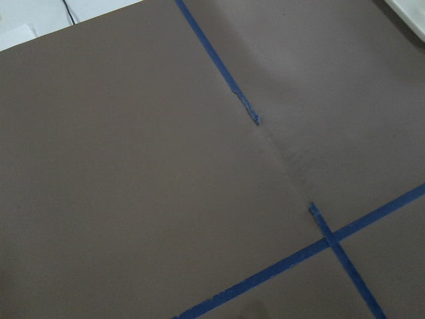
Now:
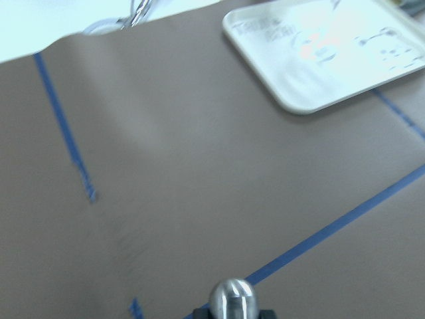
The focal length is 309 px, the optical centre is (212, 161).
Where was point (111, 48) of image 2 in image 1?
out of view
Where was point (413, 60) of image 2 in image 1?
out of view
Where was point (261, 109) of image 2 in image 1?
[398, 39]
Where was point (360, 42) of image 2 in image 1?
out of view
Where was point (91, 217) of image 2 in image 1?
[260, 138]
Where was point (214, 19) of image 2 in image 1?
out of view
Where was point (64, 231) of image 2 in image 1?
[240, 149]
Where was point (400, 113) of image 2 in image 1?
out of view
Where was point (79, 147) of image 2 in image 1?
[235, 78]
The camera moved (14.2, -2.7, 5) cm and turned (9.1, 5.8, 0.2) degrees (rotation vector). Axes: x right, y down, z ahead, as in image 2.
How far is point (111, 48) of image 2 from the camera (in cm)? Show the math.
In image 1: out of view, so can't triangulate
Depth by eye ≈ 44.8 cm
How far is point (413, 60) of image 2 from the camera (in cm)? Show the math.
In image 1: out of view, so can't triangulate
Depth by eye ≈ 48.5 cm
